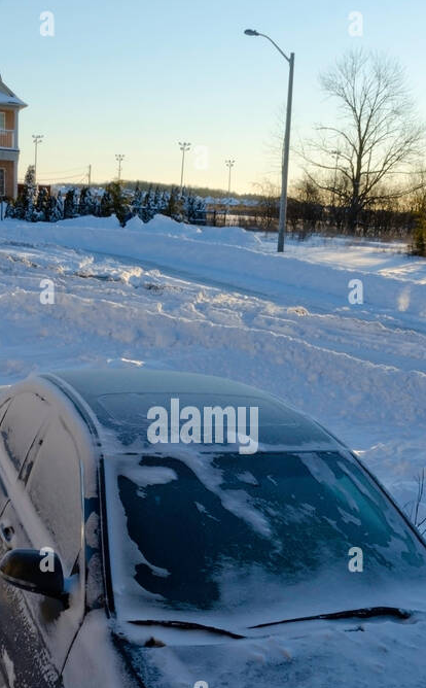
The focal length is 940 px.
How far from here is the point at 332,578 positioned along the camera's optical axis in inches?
150

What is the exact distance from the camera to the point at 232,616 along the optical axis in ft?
11.3

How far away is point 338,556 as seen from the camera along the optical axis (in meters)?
3.93

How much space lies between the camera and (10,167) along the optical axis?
56027 mm

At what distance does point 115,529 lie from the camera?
3.75 meters

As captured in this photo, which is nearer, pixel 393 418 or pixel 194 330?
pixel 393 418

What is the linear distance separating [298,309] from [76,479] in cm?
1668

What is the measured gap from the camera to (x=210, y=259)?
32148 mm

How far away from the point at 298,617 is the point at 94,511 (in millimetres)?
955

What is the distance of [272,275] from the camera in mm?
29542

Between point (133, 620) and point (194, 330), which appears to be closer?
point (133, 620)

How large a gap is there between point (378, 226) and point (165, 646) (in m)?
55.3

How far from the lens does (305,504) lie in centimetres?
418

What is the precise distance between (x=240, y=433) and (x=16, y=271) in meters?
20.9

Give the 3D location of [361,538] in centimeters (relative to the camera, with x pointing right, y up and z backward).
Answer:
(66, -86, -412)

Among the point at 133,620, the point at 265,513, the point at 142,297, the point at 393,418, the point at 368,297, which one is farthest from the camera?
the point at 368,297

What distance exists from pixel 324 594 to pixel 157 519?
2.46 ft

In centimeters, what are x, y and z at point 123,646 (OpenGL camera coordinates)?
(-31, -106, -320)

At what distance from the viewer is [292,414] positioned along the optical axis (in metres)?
5.09

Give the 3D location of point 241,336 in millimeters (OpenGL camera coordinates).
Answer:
(428, 102, -14447)

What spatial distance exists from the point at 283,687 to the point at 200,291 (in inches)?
770

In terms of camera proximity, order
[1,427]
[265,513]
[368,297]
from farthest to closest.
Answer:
[368,297] → [1,427] → [265,513]

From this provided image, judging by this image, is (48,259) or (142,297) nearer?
(142,297)
